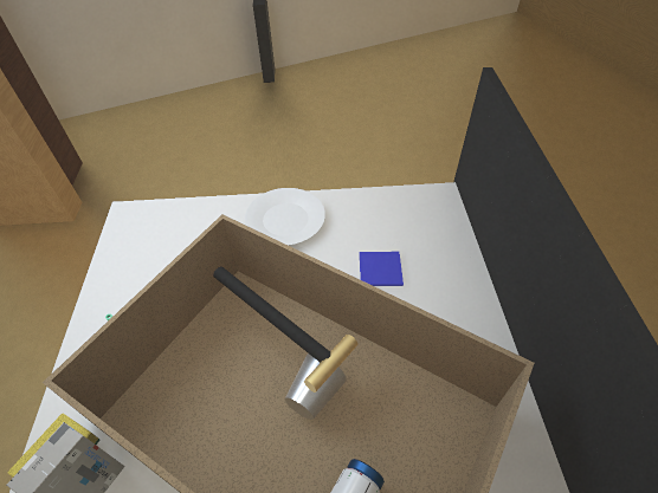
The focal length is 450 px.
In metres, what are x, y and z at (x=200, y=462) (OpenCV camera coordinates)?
(-0.211, 0.355, 0.732)

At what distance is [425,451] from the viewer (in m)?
0.736

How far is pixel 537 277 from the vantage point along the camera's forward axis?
2.483ft

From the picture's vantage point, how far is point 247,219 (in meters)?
1.071

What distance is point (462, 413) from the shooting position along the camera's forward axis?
77.5cm

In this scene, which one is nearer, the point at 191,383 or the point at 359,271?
the point at 191,383

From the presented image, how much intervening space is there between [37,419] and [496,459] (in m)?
0.761

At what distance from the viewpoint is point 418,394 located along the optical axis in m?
0.799

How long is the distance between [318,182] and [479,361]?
186.1cm

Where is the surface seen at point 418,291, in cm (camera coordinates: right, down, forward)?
(19.0, 9.5, 94.7)

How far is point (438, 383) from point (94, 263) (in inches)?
31.03

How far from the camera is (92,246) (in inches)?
86.54

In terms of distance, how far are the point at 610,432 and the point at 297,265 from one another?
0.535m

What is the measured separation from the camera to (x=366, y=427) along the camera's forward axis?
0.763 meters

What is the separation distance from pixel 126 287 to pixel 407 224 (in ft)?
2.142

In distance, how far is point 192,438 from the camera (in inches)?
29.82

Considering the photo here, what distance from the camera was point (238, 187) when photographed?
8.064 ft

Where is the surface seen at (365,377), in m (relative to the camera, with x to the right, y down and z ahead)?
(0.067, 0.242, 0.821)

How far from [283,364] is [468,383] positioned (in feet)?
1.101
